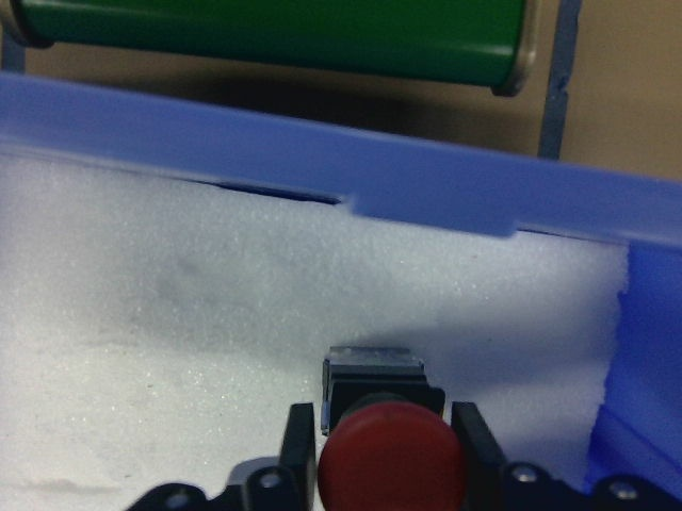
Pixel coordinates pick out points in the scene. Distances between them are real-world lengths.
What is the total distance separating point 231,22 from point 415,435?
128 millimetres

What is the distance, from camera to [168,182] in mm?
190

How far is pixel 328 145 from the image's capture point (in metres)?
0.086

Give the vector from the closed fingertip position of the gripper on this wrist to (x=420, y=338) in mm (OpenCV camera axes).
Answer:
(18, -25, 39)

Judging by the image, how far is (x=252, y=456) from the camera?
20.3cm

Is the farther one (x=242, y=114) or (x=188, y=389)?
(x=188, y=389)

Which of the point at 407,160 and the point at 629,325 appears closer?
the point at 407,160

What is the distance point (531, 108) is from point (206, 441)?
0.200 metres

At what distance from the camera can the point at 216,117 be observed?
0.084 meters

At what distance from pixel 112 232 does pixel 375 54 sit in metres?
0.120

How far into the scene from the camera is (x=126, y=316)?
197 mm

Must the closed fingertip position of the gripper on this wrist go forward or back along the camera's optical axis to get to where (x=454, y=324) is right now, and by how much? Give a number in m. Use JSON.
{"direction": "forward", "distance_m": 0.039}

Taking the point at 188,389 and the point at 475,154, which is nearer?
the point at 475,154

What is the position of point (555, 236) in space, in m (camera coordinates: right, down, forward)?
(0.084, -0.008, 0.196)

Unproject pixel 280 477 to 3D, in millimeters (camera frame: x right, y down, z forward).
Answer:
(-14, 50, 113)

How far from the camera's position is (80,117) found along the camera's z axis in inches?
3.26

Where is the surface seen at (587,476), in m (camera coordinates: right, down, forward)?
(0.103, 0.093, 0.208)

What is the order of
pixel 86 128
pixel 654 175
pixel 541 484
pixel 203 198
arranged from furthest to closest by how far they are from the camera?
pixel 654 175 → pixel 203 198 → pixel 541 484 → pixel 86 128

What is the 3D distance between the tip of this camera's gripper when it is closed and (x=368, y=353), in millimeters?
35

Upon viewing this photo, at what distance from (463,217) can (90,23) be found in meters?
0.131

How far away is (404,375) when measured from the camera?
0.164 metres

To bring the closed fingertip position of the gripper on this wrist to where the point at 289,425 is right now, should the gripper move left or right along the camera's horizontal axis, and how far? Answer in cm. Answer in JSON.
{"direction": "left", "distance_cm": 2.8}

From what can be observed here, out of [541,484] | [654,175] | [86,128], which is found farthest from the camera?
[654,175]

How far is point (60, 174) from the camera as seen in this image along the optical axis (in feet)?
0.624

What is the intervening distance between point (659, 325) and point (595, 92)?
4.18 inches

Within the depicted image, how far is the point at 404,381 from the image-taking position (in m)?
0.160

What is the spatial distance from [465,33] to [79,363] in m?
0.187
